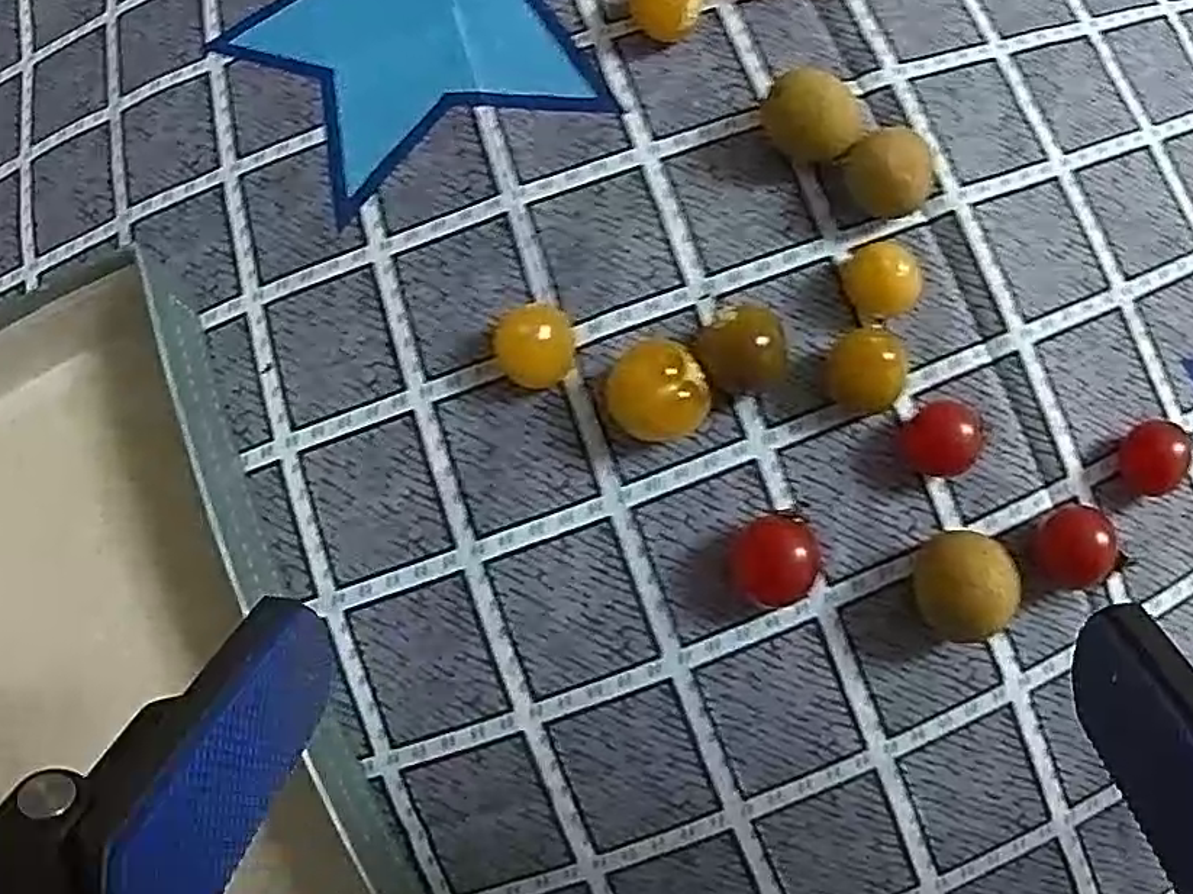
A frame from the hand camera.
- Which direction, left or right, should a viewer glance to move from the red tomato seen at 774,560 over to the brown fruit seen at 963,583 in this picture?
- right
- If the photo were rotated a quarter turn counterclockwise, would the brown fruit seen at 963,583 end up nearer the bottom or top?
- top
